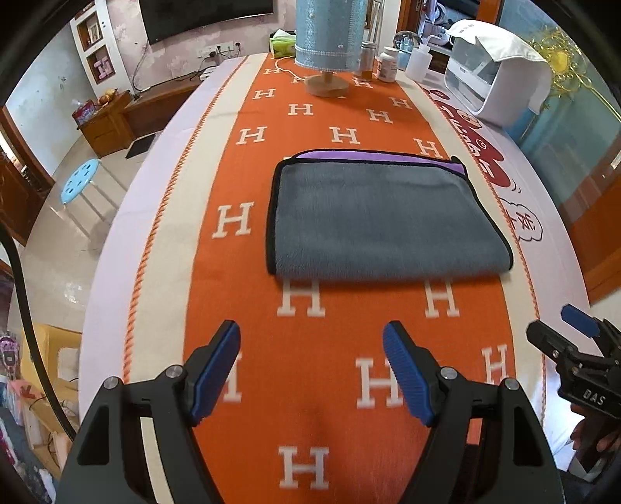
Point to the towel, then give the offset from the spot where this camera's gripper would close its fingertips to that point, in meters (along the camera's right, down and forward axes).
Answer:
(380, 221), offset (0.079, -0.080, 0.121)

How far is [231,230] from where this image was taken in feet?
0.849

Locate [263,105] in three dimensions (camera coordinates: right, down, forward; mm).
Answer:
(-89, -305, 386)

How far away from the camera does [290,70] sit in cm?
48.3

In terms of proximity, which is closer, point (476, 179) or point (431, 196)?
point (431, 196)

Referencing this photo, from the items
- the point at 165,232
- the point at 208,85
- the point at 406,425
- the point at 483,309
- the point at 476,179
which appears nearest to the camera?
the point at 406,425

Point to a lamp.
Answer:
(330, 42)

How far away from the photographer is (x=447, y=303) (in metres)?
0.223

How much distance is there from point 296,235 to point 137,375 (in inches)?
8.91

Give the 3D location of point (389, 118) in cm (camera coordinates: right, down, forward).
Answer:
(15.1, -27.4, 37.5)

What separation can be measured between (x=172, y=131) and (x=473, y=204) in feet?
1.759

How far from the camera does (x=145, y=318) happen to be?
0.693 ft

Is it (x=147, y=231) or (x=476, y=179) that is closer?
(x=147, y=231)

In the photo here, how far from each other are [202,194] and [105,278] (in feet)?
0.583

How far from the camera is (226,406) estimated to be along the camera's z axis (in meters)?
0.180

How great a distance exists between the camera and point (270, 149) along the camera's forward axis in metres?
0.322

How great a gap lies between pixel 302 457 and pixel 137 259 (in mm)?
285

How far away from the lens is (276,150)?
320 mm

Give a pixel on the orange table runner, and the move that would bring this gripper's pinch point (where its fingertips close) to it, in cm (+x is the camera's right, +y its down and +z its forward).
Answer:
[330, 387], offset (1.9, 7.6, 6.0)

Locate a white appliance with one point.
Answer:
(496, 73)

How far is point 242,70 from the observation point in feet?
1.638
